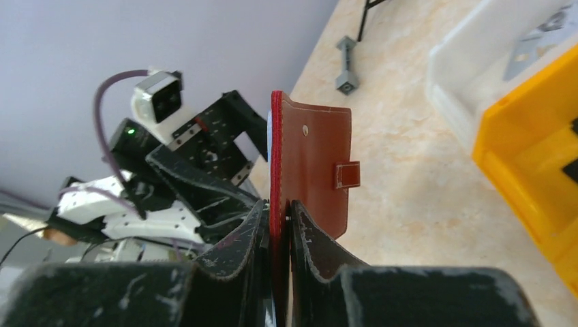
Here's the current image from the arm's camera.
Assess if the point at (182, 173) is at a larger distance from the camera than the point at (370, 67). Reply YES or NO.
NO
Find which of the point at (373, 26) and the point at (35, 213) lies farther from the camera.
It would be the point at (35, 213).
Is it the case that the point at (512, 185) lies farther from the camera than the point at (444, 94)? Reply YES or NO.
NO
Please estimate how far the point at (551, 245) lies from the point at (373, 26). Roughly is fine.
Best guess: 52 centimeters.
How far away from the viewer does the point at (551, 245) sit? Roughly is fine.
Roughly 22 centimeters from the viewpoint.
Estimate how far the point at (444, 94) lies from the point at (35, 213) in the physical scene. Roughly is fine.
Estimated: 94 centimeters.
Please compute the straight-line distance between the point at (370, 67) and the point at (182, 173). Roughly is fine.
roughly 43 centimeters
